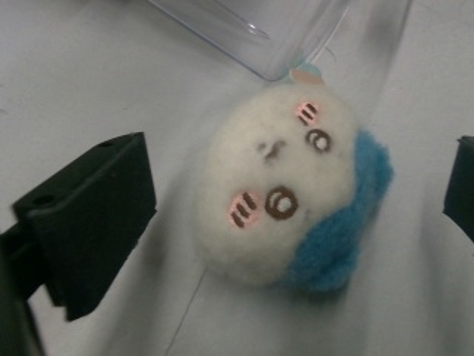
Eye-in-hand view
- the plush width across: 50 millimeters
